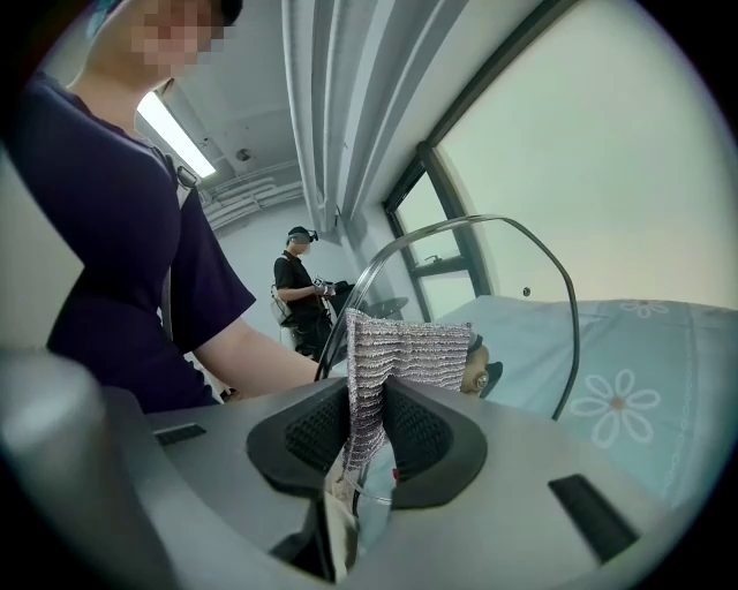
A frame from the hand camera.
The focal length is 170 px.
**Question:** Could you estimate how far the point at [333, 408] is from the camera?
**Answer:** 0.08 m

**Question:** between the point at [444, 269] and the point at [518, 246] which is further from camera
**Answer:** The point at [444, 269]

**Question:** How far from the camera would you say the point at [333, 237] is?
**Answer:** 2.83 m

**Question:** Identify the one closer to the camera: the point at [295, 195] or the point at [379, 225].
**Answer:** The point at [379, 225]

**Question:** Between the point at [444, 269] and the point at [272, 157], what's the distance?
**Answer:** 2.93 m

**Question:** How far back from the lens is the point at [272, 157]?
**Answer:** 2.09 m

